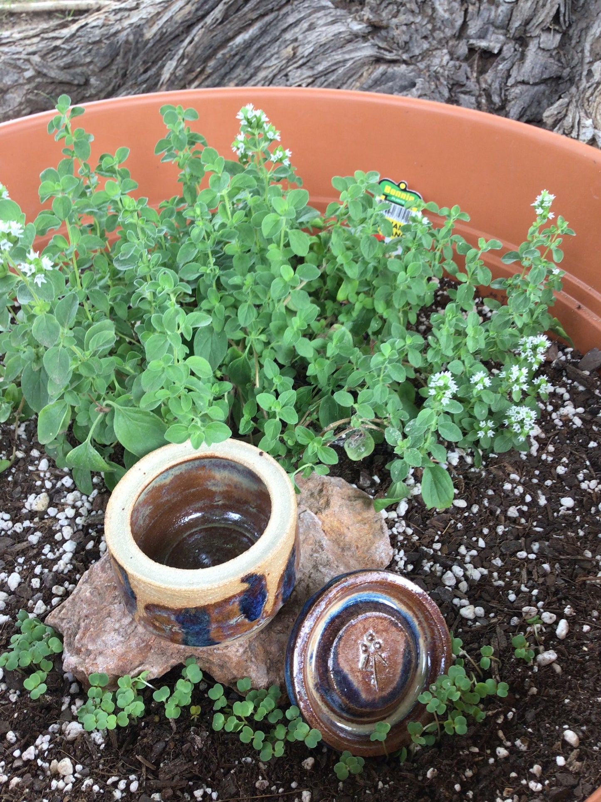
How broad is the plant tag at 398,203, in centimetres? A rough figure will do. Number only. 4
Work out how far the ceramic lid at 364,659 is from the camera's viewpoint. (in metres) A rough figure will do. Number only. 0.46
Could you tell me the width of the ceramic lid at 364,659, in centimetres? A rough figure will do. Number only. 9
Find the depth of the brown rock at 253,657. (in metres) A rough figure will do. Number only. 0.47
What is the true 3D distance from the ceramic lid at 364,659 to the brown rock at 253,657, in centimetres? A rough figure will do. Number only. 6
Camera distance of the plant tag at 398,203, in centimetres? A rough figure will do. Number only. 62
